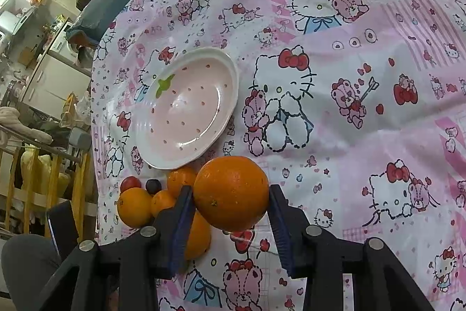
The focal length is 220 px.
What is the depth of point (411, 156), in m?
0.15
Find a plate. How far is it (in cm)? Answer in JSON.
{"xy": [156, 156], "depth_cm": 30.5}
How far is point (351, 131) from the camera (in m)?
0.19
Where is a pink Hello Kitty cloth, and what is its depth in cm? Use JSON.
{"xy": [379, 79], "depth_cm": 17.1}
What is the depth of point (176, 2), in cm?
41.1
